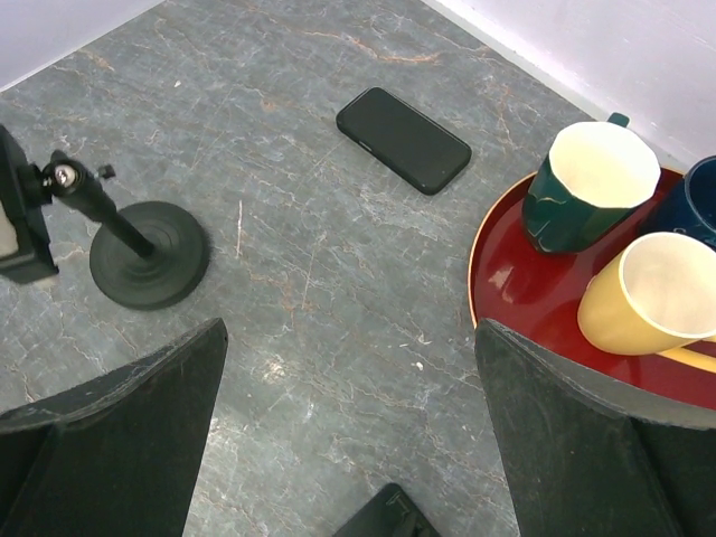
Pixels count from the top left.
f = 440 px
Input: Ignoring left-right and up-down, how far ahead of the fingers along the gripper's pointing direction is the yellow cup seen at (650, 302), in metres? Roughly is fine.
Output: 0.10
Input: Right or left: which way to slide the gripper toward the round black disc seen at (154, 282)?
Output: left
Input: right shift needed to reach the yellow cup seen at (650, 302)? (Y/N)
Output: Y
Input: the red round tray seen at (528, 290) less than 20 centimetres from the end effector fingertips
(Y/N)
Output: N
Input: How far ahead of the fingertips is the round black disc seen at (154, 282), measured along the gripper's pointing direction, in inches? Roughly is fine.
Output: 7
